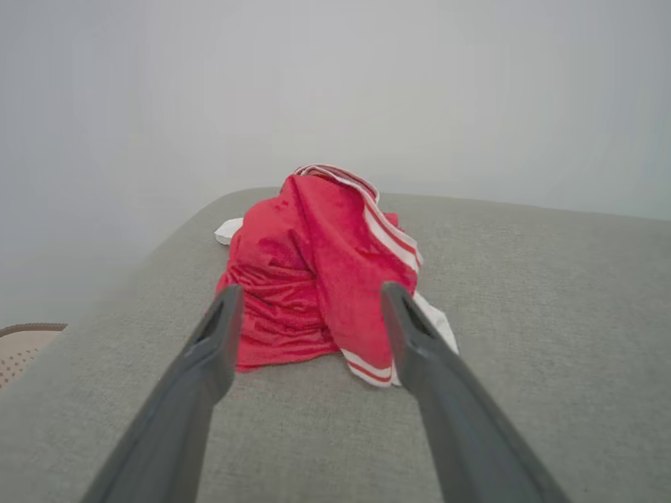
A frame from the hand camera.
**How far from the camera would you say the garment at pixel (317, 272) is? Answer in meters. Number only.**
0.243

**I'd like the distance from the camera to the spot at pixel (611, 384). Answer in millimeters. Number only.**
228

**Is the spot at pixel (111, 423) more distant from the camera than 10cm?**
yep

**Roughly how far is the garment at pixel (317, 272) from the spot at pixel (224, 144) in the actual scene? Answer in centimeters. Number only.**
49.4

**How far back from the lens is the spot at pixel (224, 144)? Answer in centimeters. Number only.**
63.9

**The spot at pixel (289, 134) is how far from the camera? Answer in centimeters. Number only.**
60.9

